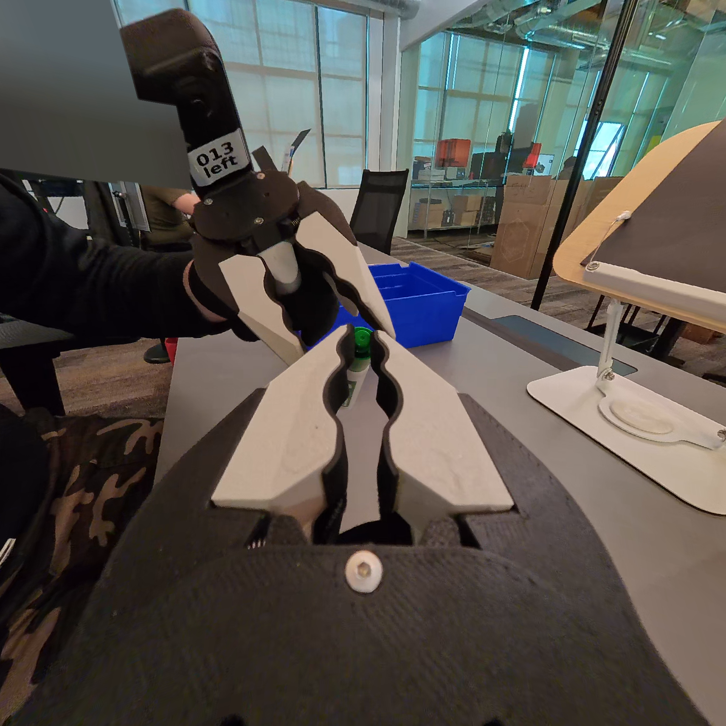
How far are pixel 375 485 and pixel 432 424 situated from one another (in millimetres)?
248

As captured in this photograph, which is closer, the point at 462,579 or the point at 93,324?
the point at 462,579

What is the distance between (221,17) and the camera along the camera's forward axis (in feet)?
12.066

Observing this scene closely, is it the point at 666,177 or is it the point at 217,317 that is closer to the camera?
the point at 217,317

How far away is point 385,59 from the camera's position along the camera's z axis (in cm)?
432.2

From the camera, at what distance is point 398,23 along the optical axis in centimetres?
396.2

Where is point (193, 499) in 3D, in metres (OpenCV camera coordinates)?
(-0.035, 0.029, 0.064)

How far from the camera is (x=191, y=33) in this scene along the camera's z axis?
0.441ft

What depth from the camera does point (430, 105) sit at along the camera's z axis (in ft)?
15.184

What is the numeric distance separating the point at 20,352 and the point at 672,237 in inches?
32.07

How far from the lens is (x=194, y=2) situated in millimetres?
3498

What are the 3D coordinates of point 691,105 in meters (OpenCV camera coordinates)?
(3.669, -2.878, 3.407)

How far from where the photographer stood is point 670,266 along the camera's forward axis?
12.27 inches

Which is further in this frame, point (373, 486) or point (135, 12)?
point (135, 12)

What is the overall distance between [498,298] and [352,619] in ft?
2.756

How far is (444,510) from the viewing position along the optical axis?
0.064 meters

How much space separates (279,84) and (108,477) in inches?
218.89

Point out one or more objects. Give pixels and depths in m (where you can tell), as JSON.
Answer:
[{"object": "table", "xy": [220, 377], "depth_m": 0.473}, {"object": "blue bin", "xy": [424, 310], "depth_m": 0.511}, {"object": "marker", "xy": [355, 377]}]
